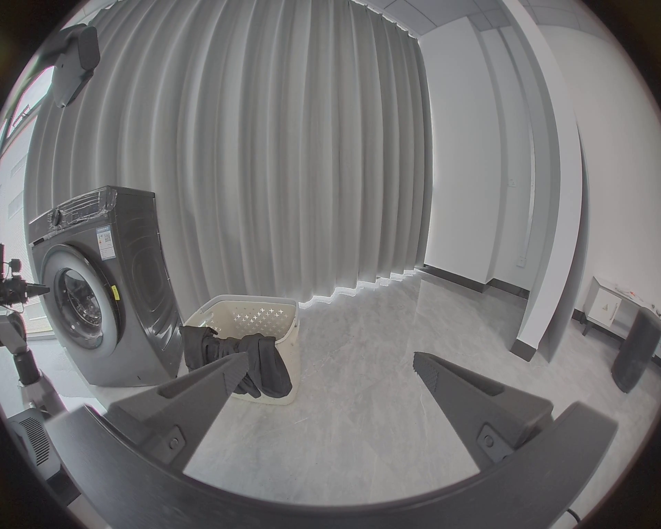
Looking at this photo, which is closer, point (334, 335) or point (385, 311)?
point (334, 335)

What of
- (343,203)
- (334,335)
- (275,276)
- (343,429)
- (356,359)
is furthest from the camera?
(343,203)

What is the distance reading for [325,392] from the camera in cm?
62.9

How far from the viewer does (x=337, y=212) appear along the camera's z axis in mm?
1210

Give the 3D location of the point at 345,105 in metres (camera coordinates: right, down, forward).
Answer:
(0.102, -1.143, 1.028)

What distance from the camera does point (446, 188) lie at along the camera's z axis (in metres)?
1.529

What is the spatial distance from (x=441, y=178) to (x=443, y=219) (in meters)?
0.424

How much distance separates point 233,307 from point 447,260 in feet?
6.261

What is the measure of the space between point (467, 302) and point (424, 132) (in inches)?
66.14

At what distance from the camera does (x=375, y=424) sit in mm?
491

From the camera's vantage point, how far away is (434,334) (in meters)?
0.934

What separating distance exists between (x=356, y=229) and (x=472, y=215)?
1126 millimetres

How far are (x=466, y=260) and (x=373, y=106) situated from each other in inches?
62.67

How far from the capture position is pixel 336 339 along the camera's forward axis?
3.112ft

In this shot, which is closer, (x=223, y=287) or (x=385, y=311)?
(x=223, y=287)

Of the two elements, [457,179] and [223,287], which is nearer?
[223,287]

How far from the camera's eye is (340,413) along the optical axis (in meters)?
0.541

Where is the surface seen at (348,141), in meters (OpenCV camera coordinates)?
(0.129, -0.885, 1.127)

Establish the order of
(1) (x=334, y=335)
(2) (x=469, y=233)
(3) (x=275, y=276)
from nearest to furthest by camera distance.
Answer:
(1) (x=334, y=335)
(3) (x=275, y=276)
(2) (x=469, y=233)

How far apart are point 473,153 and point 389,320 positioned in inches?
64.75

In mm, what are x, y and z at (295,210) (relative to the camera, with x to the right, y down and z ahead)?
(-223, -337, 1082)

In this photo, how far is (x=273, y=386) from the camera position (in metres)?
0.428

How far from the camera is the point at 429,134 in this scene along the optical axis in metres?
1.468
